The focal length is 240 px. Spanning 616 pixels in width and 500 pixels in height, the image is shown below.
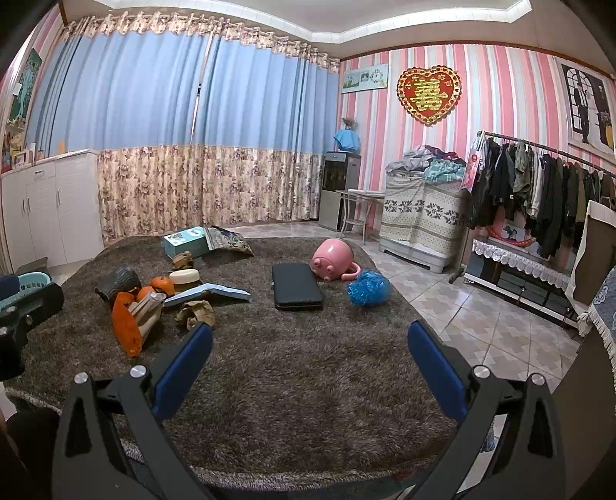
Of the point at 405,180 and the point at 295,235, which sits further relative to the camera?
the point at 295,235

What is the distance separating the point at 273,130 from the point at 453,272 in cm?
252.9

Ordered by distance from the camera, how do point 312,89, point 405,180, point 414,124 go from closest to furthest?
point 405,180 → point 414,124 → point 312,89

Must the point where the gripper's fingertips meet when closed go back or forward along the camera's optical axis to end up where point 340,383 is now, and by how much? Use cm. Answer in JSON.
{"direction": "forward", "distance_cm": 10.8}

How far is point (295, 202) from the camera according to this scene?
3.09 metres

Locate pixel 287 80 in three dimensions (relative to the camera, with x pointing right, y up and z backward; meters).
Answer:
(-0.264, 2.171, -2.401)

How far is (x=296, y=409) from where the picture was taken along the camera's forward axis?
0.20m

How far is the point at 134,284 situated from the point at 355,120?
3.29 metres

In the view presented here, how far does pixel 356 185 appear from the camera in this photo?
2981mm

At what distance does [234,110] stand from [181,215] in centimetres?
129.8

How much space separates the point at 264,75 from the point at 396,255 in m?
2.56

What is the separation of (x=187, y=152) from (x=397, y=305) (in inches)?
96.44

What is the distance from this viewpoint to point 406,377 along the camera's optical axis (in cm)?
24.5

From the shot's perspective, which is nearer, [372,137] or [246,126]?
[246,126]

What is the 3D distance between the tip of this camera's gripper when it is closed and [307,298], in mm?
254

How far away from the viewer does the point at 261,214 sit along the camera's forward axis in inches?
113.98

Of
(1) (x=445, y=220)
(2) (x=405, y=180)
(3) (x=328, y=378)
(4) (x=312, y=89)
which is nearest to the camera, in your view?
(3) (x=328, y=378)

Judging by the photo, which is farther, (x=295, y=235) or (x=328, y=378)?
(x=295, y=235)

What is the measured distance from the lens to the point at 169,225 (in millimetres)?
2202

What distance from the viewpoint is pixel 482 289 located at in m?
1.66

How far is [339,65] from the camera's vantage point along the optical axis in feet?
9.02

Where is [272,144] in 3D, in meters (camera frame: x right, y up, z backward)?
(-0.438, 1.316, -2.625)

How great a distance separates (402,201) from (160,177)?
2.40m

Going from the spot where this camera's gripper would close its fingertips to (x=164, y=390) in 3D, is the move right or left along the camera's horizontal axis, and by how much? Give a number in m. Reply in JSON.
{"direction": "left", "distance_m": 0.049}

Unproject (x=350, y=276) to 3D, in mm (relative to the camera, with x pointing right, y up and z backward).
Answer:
(84, -47, -474)

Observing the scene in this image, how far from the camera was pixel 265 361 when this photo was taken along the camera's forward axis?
25.7cm

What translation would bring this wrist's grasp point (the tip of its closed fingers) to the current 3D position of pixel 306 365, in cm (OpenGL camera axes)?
(-0.4, -9.5, -12.9)
